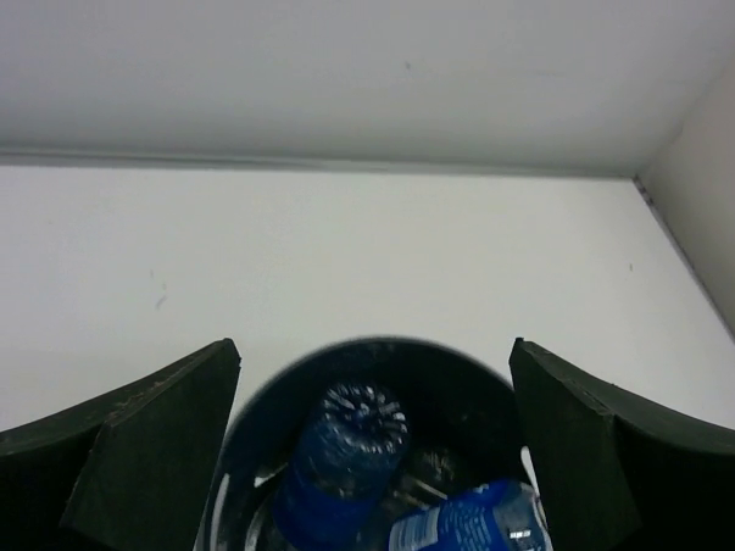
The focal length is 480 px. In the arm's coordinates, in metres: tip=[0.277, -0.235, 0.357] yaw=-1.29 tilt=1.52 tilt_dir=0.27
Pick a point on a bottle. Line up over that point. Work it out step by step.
Bottle: pixel (354, 441)
Where the gripper would land: (313, 502)
Gap right in the picture: about 0.018 m
Gap up in the picture: about 0.026 m
Picture right, in the arm's axes = (cos(yaw), sin(yaw)) = (cos(-1.29), sin(-1.29)) = (0.277, -0.961)
Picture up, in the arm's axes = (-sin(yaw), cos(yaw)) = (0.961, 0.277)
Move = gap right * picture right + gap up * picture up = 0.018 * (0.277, -0.961) + 0.026 * (0.961, 0.277) = (0.030, -0.010) m
Target = tip + move = (0.277, -0.235) + (0.030, -0.010) = (0.307, -0.245) m
Length of the move = sqrt(0.030^2 + (-0.010)^2) = 0.032 m
Lined up already (within 0.02 m)? 0.032 >= 0.02, so no
